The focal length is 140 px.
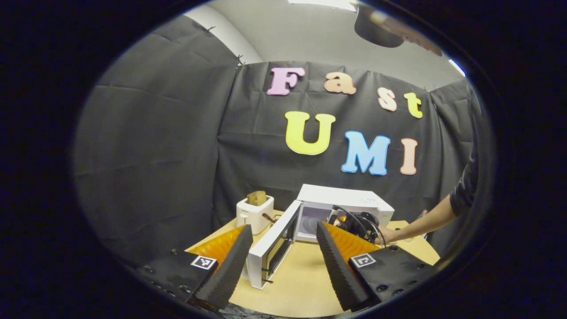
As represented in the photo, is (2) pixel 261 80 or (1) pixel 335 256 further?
(2) pixel 261 80

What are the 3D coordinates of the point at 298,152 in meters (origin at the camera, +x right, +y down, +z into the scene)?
(0.100, -0.077, 0.942)

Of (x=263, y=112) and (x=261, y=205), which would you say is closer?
(x=261, y=205)

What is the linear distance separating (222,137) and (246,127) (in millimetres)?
205

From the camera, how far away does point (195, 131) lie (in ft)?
2.535

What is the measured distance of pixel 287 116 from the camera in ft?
3.122

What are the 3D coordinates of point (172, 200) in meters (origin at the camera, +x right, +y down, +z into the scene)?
(-0.683, 0.271, 0.645)

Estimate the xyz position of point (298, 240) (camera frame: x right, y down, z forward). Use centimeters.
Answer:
(7.6, 44.8, 61.4)

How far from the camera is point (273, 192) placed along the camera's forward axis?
3.179ft

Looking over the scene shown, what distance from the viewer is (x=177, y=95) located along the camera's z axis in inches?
22.88

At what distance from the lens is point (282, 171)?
3.141 ft

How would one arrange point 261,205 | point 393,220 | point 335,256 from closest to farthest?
point 335,256, point 261,205, point 393,220

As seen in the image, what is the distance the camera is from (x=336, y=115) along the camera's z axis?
0.917m

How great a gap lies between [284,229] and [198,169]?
0.768 m

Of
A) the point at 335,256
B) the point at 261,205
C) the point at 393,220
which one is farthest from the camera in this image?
the point at 393,220

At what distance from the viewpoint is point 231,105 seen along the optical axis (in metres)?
0.972

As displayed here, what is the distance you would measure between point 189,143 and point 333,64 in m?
1.360

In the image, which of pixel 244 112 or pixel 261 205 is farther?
pixel 244 112

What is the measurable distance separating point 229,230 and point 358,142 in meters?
1.004

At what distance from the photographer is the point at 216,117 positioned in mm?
922

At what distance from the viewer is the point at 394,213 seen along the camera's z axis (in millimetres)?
825

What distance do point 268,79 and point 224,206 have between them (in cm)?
126.7

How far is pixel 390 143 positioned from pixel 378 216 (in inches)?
27.52
